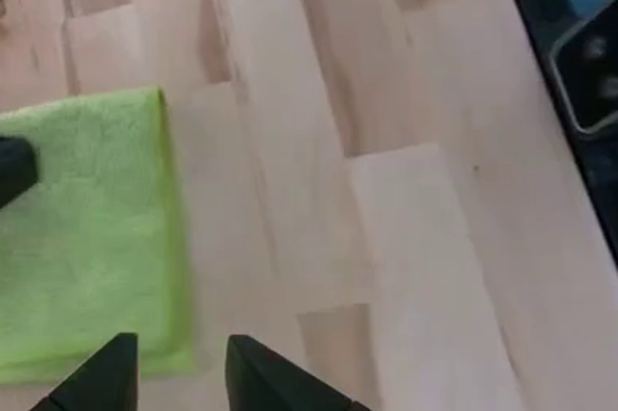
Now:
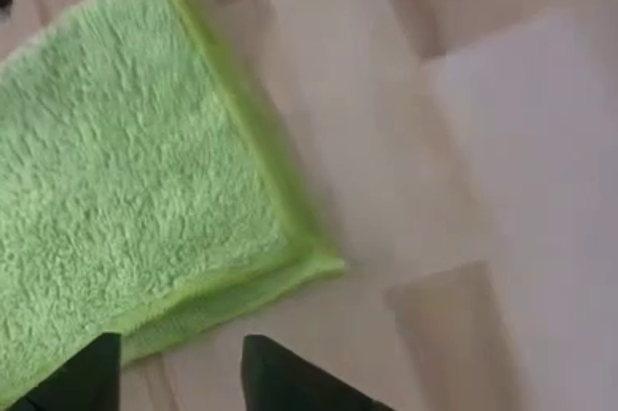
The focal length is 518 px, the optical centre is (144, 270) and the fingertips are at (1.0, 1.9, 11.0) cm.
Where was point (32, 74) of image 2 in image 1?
[38, 132]
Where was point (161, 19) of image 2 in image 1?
[140, 135]
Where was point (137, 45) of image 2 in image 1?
[116, 146]
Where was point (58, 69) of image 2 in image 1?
[53, 138]
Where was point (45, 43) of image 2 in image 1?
[49, 115]
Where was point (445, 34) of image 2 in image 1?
[364, 144]
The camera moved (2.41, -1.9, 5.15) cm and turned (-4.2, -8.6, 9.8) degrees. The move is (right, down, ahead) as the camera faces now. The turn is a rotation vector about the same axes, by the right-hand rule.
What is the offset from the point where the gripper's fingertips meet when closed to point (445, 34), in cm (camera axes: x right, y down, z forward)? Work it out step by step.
Same point in image 1: (364, 144)
Lens distortion: small, but the parallax is too slight for a reliable depth
Depth ≈ 17.7 cm
Right of the camera ≈ 10.4 cm
Down from the camera ≈ -8.2 cm
From the fingertips = (right, down, depth) - fingertips = (10.4, -8.2, 17.7) - (1.0, 1.9, 11.0) = (9.4, -10.1, 6.7) cm
Between the fingers? no
